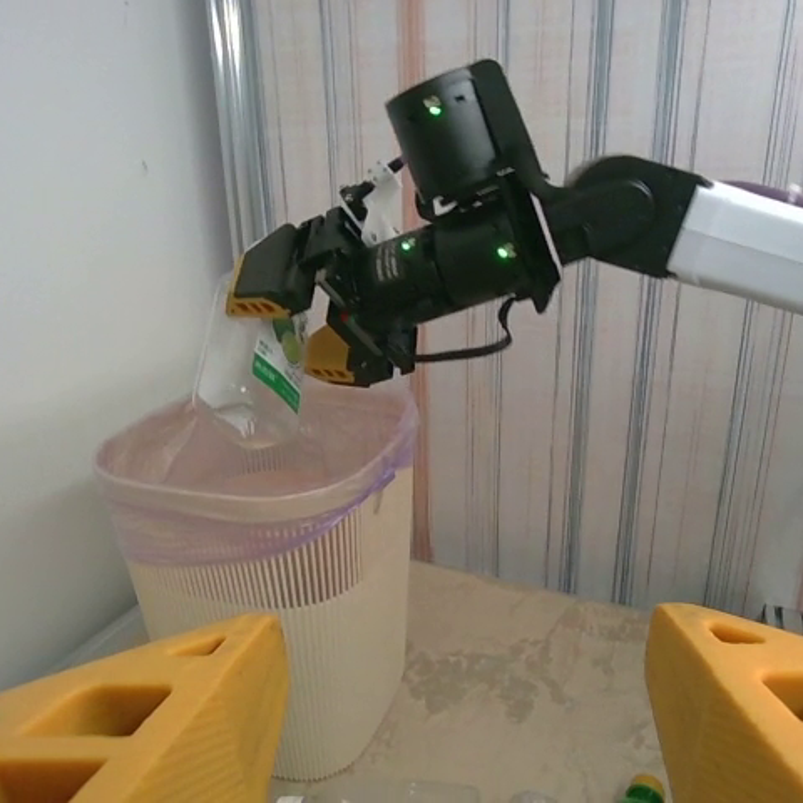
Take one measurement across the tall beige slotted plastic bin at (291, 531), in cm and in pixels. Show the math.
Physical size ~ 24.4 cm
Edge pixels: (130, 573), (408, 583)
Apparent size = sqrt((408 - 130)**2 + (583 - 573)**2) = 278 px
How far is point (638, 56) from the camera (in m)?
0.687
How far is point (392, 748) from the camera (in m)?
0.617
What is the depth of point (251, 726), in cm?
8.1
